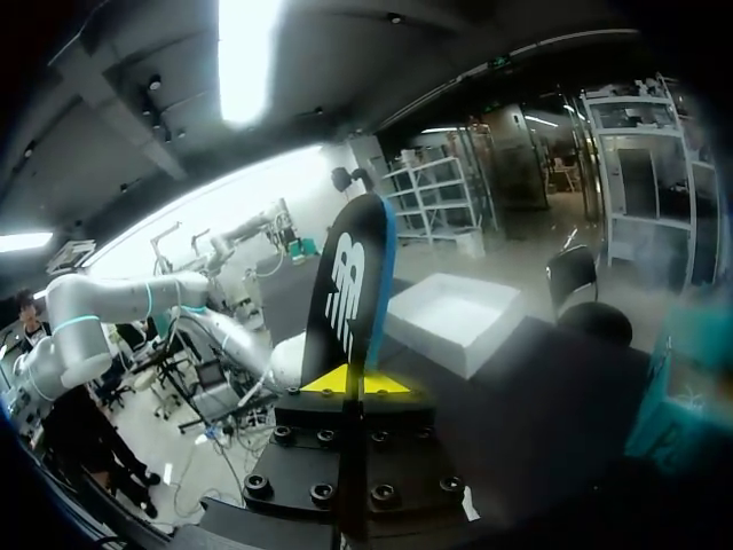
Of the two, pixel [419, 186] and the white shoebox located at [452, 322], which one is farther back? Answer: Pixel [419, 186].
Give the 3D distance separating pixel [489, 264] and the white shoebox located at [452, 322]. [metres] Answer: ~2.47 m
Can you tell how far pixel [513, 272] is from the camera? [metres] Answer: I'd estimate 2.34 m.
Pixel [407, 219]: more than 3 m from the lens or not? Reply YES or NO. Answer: YES.
